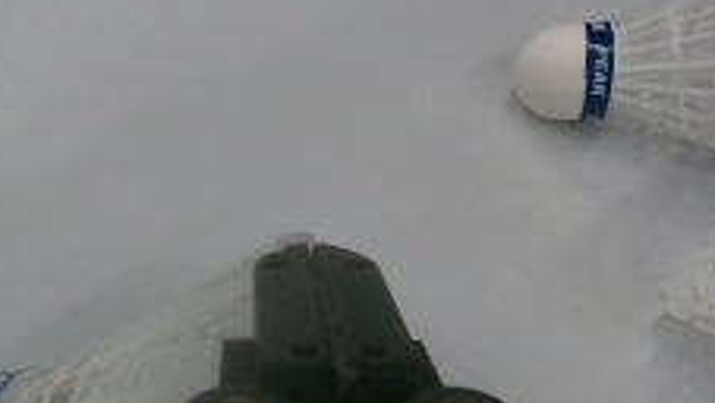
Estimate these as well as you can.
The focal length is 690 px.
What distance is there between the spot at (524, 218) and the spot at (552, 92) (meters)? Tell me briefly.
Straight line: 0.038 m.
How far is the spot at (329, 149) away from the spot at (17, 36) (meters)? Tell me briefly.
They're about 0.101 m apart.
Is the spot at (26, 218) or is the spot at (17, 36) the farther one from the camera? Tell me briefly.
The spot at (17, 36), it's more distant.
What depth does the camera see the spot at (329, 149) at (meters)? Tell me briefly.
Depth: 0.192 m.
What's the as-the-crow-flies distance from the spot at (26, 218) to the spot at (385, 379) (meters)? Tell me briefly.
Straight line: 0.121 m.
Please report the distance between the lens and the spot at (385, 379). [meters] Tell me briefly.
Maybe 0.077 m.
